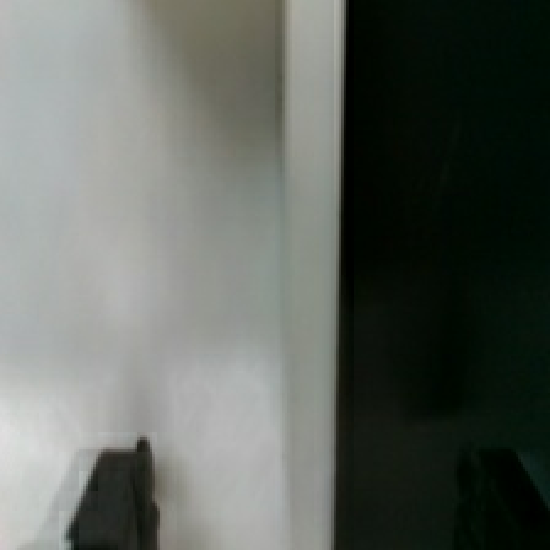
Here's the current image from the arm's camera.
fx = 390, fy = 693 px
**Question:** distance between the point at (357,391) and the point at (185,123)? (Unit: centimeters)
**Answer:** 5.2 cm.

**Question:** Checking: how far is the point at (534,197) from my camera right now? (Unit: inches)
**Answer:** 3.4 in.

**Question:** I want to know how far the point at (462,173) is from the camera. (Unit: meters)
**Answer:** 0.085 m.

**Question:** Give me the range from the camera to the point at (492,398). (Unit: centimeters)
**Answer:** 9.6 cm.

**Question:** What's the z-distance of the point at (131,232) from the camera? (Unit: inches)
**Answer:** 3.2 in.

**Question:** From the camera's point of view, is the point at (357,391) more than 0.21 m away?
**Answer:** No.

